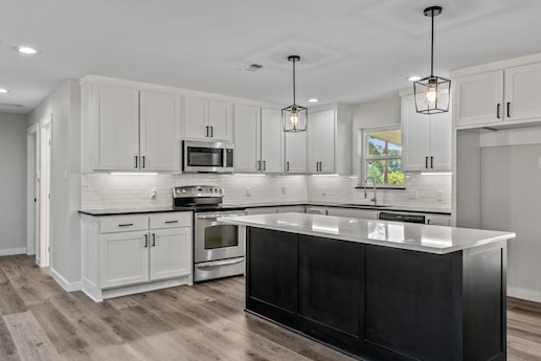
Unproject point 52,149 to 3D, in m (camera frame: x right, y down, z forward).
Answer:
(-2.81, -0.40, 5.47)

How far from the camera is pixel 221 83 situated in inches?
200

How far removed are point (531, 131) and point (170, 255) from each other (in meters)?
4.20

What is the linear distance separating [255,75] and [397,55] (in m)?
1.56

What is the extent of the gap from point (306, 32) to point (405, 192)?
3160 mm

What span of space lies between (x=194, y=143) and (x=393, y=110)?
2.82 m

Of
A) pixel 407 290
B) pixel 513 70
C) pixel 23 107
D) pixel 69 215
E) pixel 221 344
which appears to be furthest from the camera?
pixel 23 107

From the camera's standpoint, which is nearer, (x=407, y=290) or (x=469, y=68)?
(x=407, y=290)

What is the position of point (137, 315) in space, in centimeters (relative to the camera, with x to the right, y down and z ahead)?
(-127, 129, 400)

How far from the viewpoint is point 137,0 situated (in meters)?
2.80

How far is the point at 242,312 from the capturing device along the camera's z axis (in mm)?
4048

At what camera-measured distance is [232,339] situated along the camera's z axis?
11.0 feet

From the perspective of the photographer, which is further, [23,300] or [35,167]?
[35,167]

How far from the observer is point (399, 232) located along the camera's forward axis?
283 cm

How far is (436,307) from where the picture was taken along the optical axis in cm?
252

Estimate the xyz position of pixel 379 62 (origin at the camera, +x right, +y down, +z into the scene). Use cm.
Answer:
(109, -118, 420)

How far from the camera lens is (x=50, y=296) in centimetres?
465

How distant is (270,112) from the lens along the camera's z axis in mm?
6398

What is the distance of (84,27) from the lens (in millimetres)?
3298

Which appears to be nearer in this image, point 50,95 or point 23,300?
point 23,300

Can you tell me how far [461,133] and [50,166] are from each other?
5.12m

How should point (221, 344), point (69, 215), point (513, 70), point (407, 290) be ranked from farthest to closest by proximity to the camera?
point (69, 215)
point (513, 70)
point (221, 344)
point (407, 290)

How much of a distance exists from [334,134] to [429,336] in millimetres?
4146
